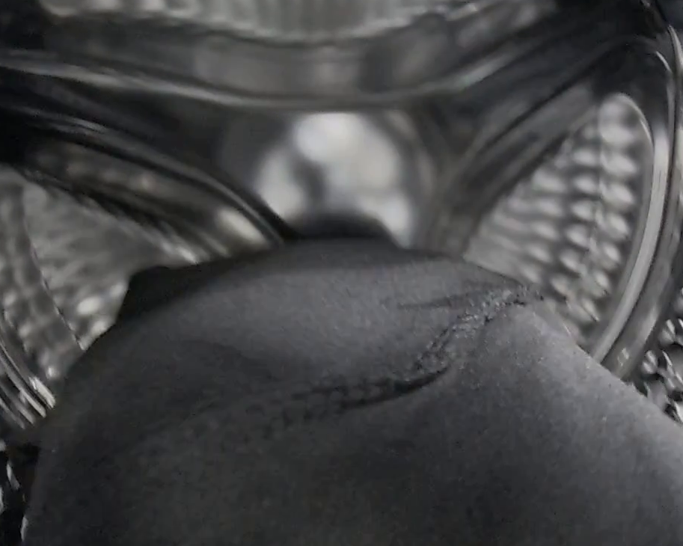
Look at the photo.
From where this photo was taken, how far away is the spot at pixel (x=102, y=169)?
The range from the camera to the spot at pixel (x=102, y=169) is 0.182 m.
So how far away from us is the spot at pixel (x=111, y=188) in this picture?
Looking through the camera, the spot at pixel (x=111, y=188) is about 0.186 m away.
Estimate how far from the lens the spot at pixel (x=387, y=16) is.
The spot at pixel (x=387, y=16) is at a depth of 0.167 m.
